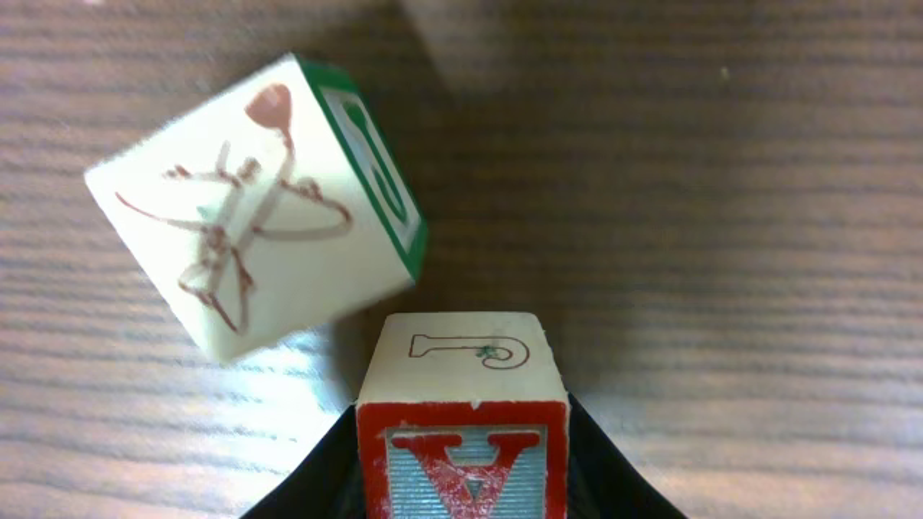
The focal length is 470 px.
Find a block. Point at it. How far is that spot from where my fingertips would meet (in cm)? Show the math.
Where the fingertips would meet: at (456, 429), depth: about 9.5 cm
Block: at (463, 408), depth: about 6.7 cm
Forward = object depth - fingertip depth = 6.7 - 9.5 = -2.8 cm
Right of the fingertips: about 0.1 cm
Down from the fingertips: about -1.3 cm
Distance = sqrt(forward^2 + right^2 + down^2) = sqrt((-2.8)^2 + 0.1^2 + (-1.3)^2) = 3.1 cm
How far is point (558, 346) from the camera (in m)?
0.094
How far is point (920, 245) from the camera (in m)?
0.087
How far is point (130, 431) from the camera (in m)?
0.101
